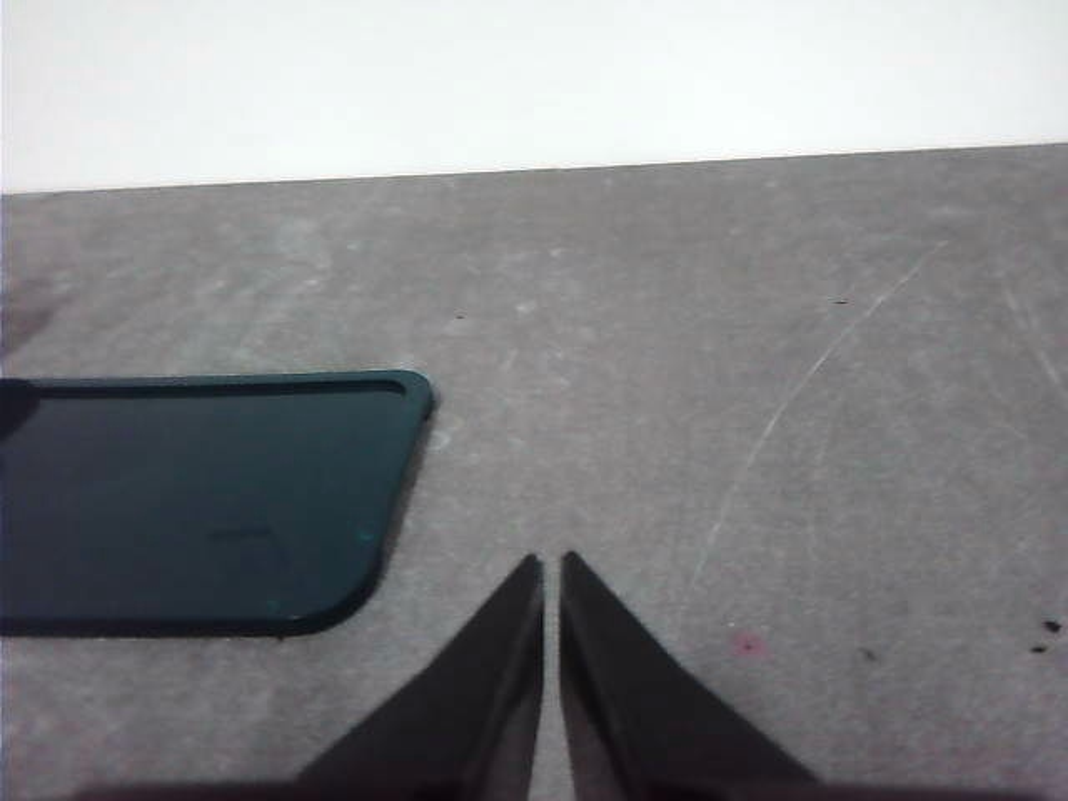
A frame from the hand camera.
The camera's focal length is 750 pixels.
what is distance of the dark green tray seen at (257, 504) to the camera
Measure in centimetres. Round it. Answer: roughly 31 centimeters
